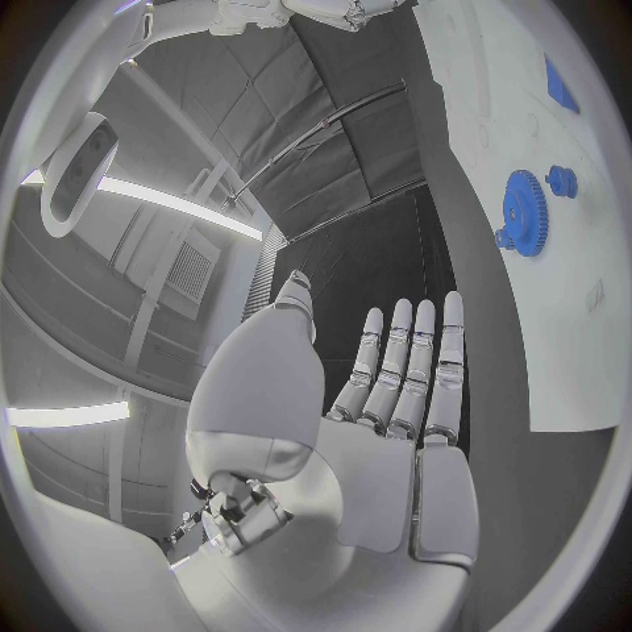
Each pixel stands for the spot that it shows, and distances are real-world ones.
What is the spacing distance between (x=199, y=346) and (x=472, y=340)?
207.8cm

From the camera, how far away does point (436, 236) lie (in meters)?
0.679

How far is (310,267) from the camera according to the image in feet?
3.484

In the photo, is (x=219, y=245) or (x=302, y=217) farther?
(x=219, y=245)

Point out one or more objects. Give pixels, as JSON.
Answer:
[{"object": "gear", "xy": [523, 212]}]

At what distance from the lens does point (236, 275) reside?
210.1cm

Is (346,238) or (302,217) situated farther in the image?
(302,217)

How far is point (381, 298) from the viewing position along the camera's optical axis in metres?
0.761

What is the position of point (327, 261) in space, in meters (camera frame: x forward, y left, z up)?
(1.000, -0.045, 0.253)

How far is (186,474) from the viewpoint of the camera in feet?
4.026

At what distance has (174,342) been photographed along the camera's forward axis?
1.445 metres

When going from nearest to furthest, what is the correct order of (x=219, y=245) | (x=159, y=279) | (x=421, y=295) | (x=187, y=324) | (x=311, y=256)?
(x=421, y=295)
(x=311, y=256)
(x=159, y=279)
(x=187, y=324)
(x=219, y=245)

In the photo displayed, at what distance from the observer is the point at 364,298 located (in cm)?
80.7

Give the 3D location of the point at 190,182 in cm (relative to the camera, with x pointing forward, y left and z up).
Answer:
(192.5, 185.5, 155.8)

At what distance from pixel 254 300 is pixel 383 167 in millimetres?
1243

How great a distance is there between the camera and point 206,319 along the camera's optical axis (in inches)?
68.28

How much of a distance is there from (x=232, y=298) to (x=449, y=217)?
2.150 m

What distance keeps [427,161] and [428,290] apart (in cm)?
39.5
